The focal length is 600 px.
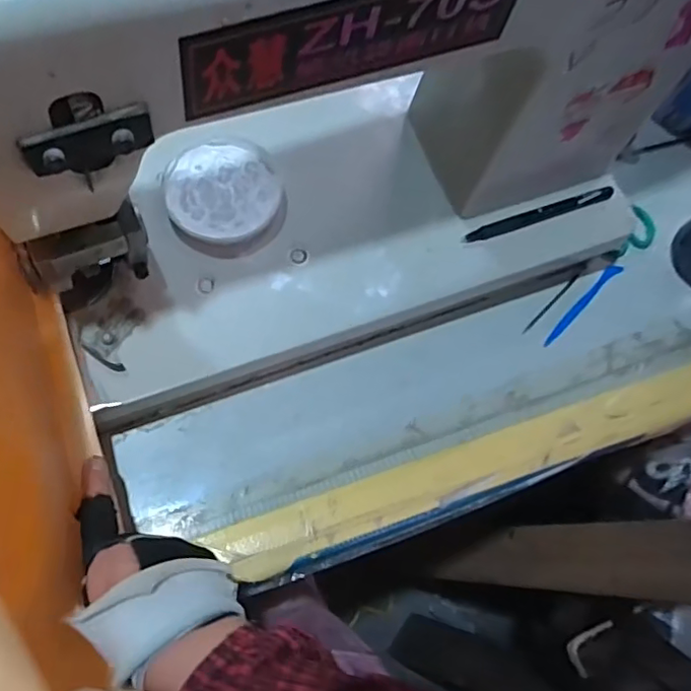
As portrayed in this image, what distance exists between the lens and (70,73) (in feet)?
0.822

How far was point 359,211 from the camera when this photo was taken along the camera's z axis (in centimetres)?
50.1

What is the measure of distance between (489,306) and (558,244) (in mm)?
68

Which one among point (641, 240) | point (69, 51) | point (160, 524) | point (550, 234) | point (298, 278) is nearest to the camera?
point (69, 51)

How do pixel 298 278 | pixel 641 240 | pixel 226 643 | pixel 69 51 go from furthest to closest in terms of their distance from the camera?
1. pixel 641 240
2. pixel 298 278
3. pixel 226 643
4. pixel 69 51

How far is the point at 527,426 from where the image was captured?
0.516 meters

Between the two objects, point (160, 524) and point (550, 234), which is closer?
point (160, 524)

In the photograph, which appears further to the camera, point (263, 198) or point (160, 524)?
point (263, 198)

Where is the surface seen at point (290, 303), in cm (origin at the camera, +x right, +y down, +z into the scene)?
(-4.5, -2.8, 46.2)

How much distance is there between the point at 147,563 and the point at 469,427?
28.7 cm

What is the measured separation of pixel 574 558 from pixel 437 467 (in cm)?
27.8

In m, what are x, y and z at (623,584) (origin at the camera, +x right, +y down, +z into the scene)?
(0.255, 0.230, 0.591)

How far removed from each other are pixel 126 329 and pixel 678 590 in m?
0.520

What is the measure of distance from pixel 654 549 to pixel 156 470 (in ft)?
1.510

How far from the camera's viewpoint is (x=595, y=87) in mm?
434

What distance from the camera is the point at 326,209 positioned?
0.497 meters

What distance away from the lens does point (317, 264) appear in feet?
1.572

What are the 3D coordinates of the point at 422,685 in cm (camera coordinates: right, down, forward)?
(13.9, 62.5, 105.2)

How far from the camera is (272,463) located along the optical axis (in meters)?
0.462

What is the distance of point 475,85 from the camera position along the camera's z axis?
45.4 centimetres

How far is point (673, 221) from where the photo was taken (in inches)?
24.10

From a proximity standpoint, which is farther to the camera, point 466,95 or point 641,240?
point 641,240

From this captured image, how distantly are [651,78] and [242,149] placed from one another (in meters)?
0.276
